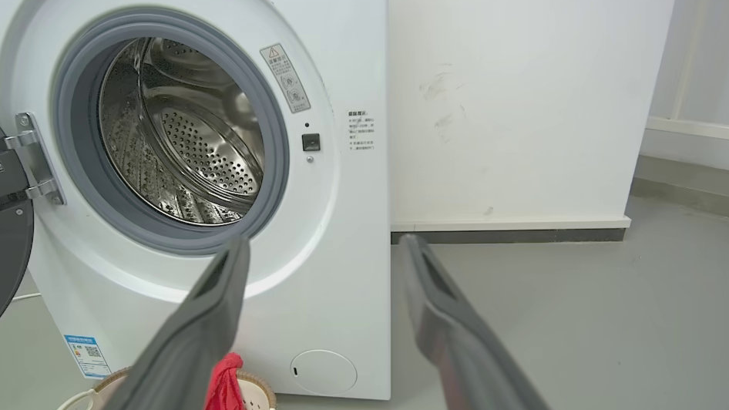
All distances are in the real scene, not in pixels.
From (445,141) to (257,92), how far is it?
69.8cm

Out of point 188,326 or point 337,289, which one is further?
point 337,289

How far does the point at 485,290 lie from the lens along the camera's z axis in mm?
970

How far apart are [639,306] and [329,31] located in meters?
0.92

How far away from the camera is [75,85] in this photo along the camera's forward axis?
47.1cm

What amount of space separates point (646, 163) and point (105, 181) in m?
1.70

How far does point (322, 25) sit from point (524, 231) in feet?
3.06

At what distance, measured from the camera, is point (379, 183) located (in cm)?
47.9

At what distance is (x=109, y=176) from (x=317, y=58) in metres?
0.40

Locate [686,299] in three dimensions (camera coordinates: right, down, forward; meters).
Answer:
(0.724, 0.214, 0.917)

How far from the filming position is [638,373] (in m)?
0.73

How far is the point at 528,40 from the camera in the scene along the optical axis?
958 mm

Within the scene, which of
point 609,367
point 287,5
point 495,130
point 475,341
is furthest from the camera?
point 495,130

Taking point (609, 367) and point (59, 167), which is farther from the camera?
point (609, 367)

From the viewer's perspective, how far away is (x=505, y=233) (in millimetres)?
1157

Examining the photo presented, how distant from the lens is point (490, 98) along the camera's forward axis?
1016mm

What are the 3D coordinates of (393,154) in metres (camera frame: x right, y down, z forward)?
(0.076, -0.140, 1.090)

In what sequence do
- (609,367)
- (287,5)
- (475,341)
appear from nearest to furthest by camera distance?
1. (475,341)
2. (287,5)
3. (609,367)

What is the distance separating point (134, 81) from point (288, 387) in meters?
0.71

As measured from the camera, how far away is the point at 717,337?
80.8 cm

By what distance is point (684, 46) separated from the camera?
130.5 centimetres

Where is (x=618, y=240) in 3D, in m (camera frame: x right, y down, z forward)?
(0.718, 0.101, 1.160)

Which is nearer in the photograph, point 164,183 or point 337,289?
point 337,289
